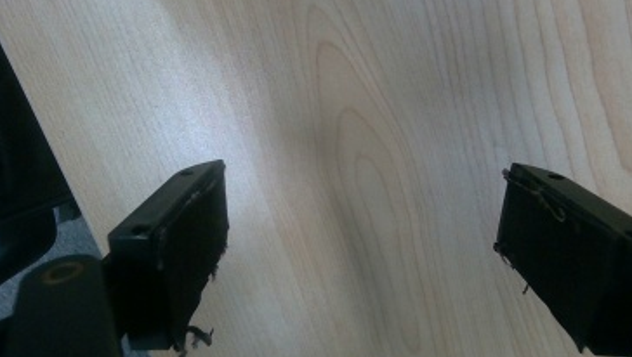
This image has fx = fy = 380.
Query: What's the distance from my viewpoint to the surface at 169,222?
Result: 7 centimetres
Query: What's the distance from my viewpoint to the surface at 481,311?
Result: 19 centimetres
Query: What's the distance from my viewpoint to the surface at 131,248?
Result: 7 centimetres
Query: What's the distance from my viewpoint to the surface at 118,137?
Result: 16 centimetres
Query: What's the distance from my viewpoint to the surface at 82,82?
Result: 16 centimetres
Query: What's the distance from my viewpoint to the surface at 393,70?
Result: 16 centimetres
